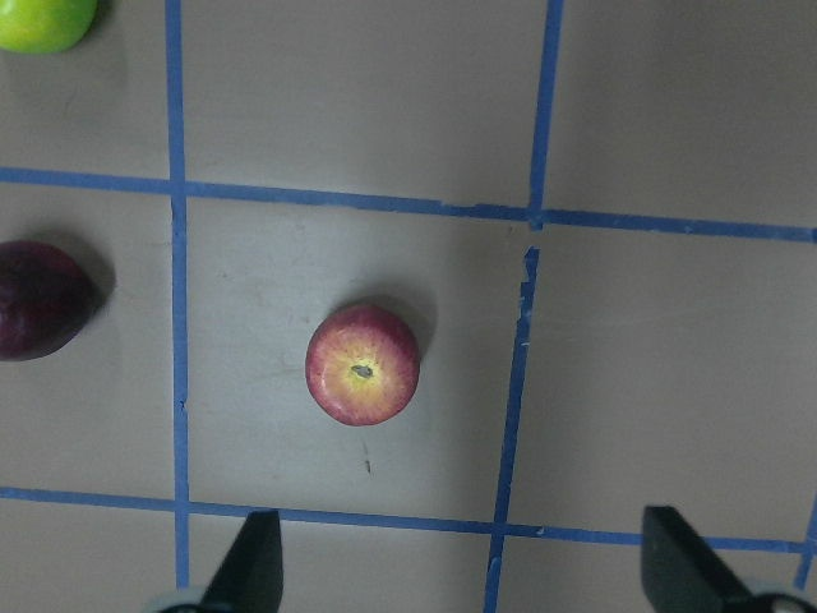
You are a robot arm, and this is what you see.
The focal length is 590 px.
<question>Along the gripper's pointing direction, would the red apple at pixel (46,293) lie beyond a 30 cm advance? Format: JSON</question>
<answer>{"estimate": false}</answer>
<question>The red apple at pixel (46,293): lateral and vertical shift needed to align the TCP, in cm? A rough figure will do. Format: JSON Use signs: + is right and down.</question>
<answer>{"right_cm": -24, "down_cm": -4}</answer>
